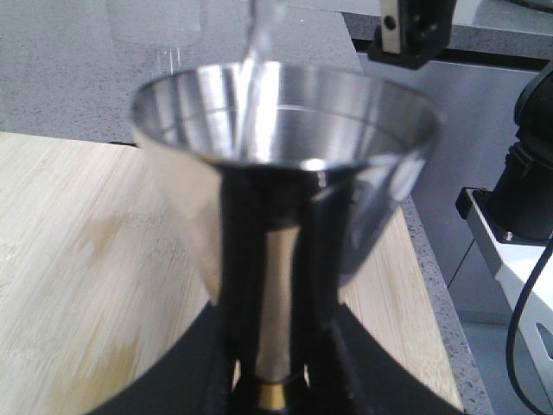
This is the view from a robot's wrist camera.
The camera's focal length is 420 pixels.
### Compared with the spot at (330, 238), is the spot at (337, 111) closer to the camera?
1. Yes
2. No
2

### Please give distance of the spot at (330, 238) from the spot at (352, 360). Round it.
0.02 m

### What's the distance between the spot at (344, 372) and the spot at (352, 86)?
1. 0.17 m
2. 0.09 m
2

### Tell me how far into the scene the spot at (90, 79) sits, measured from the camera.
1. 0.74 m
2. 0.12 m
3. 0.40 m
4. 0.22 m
3

